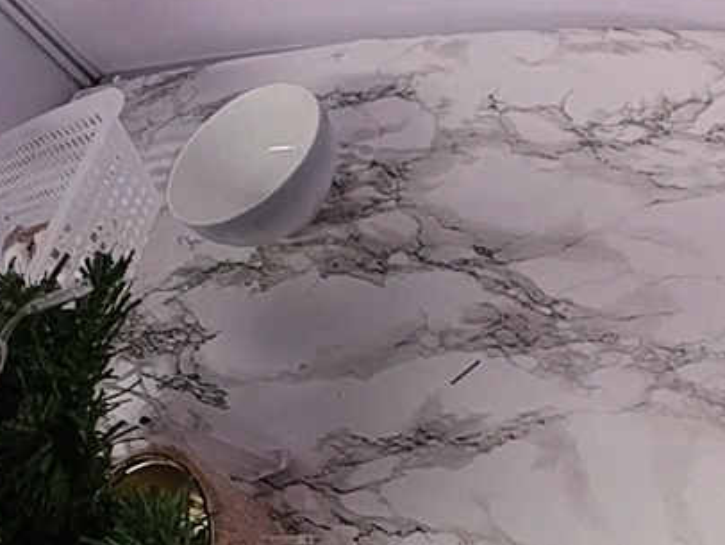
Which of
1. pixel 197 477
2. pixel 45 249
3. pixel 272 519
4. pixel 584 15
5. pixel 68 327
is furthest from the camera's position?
pixel 584 15

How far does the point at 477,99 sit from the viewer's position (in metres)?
0.404

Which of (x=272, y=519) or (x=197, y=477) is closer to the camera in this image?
(x=197, y=477)

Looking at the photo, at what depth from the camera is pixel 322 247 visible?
1.304ft

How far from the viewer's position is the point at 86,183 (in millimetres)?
394

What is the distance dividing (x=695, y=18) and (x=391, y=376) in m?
0.307

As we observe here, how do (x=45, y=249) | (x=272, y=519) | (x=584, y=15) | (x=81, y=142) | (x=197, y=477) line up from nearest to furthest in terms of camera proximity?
1. (x=197, y=477)
2. (x=272, y=519)
3. (x=45, y=249)
4. (x=584, y=15)
5. (x=81, y=142)

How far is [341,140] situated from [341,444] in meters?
0.228

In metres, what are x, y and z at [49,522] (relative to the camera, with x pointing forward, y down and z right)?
(0.152, 0.072, -0.091)

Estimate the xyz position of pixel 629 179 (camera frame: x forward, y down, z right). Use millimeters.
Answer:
(318, -52, 148)

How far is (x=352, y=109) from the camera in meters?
0.459

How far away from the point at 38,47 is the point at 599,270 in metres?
0.813

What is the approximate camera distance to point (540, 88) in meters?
0.383

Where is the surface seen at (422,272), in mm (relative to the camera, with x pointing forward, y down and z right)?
(350, 0, 34)

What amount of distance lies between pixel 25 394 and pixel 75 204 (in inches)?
10.60

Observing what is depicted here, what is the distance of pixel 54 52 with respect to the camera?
76.4 centimetres

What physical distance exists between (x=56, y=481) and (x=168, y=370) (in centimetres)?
25.2

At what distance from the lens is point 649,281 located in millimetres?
284

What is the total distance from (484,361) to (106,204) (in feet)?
0.958

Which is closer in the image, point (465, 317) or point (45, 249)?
point (465, 317)

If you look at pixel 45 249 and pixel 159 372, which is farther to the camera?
pixel 159 372

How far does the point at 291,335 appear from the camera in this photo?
0.371m

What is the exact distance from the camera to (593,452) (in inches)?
10.01
